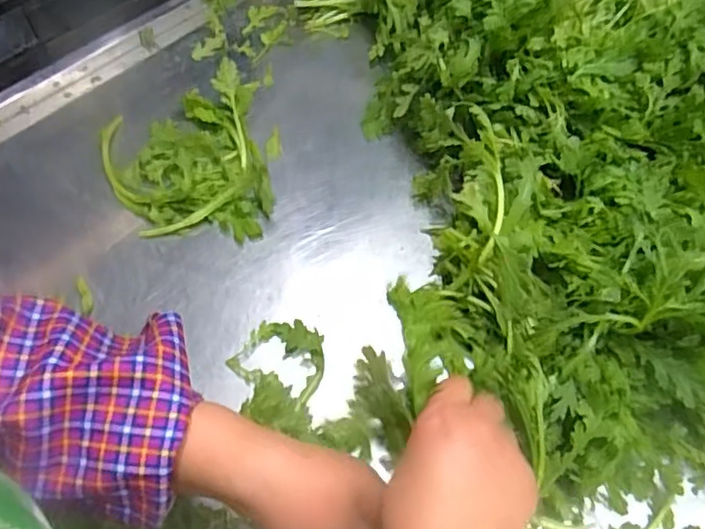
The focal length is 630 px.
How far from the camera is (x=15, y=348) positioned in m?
0.343

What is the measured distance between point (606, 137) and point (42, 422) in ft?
1.379

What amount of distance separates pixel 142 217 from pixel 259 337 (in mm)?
179

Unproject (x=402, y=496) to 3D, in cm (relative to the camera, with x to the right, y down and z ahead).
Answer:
(2.6, 11.8, 32.1)

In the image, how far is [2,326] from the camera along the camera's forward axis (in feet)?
1.135

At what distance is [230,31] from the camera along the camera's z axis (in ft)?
2.381

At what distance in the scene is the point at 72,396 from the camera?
0.330 m

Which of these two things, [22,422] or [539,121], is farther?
[539,121]

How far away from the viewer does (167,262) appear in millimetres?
580

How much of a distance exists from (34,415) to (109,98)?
18.55 inches

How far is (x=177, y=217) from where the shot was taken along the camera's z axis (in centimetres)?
57.8

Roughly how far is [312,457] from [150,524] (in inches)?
3.72

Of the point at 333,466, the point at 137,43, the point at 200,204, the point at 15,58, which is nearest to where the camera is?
the point at 333,466

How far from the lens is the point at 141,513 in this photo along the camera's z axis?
0.343 metres

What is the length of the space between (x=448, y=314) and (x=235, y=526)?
211 millimetres

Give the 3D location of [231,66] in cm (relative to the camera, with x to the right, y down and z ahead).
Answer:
(-12.1, -19.8, 63.3)

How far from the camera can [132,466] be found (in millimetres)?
327

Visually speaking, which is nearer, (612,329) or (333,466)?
(333,466)

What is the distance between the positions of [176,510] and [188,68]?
1.543ft

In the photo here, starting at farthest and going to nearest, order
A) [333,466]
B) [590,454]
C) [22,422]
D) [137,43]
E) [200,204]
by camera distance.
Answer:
[137,43] → [200,204] → [590,454] → [333,466] → [22,422]

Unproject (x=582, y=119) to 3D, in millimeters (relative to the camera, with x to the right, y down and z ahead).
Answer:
(182, -115, 499)

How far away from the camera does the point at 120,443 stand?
1.081ft

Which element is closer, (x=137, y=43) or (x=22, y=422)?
(x=22, y=422)
